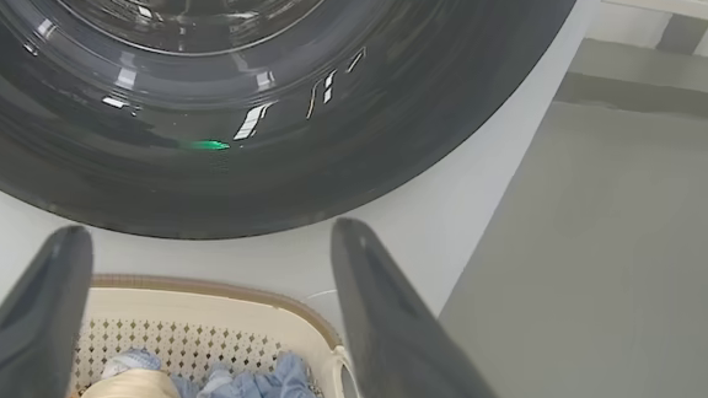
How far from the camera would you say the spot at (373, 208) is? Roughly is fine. About 53 centimeters.
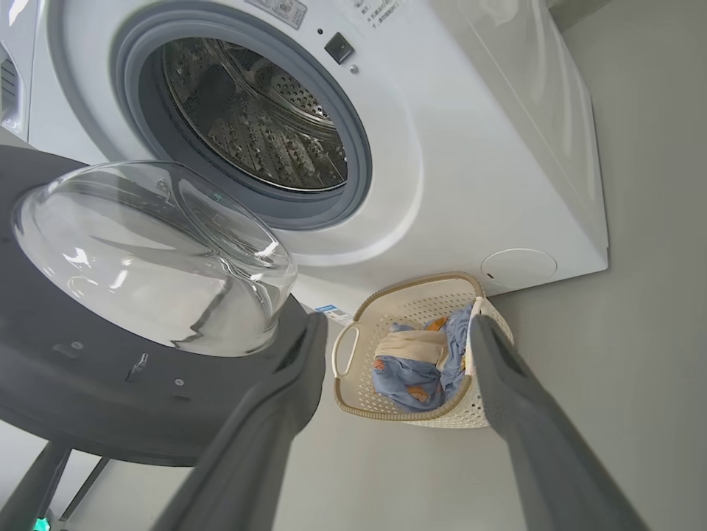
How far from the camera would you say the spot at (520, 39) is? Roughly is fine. About 41 centimeters.
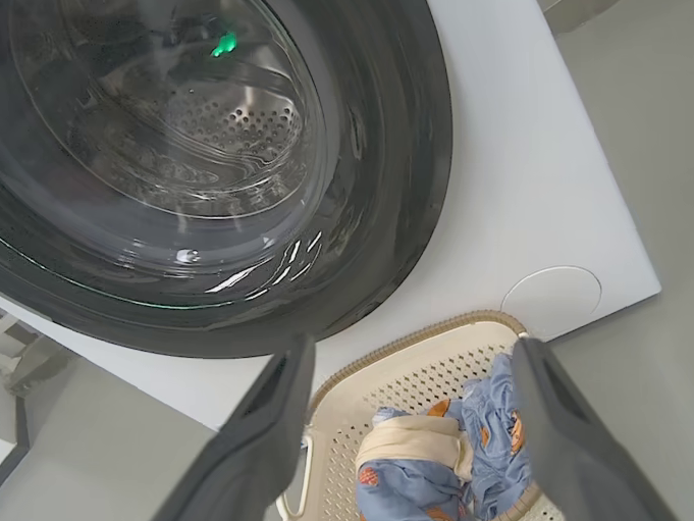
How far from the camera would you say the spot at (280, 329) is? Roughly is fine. About 50 centimeters.
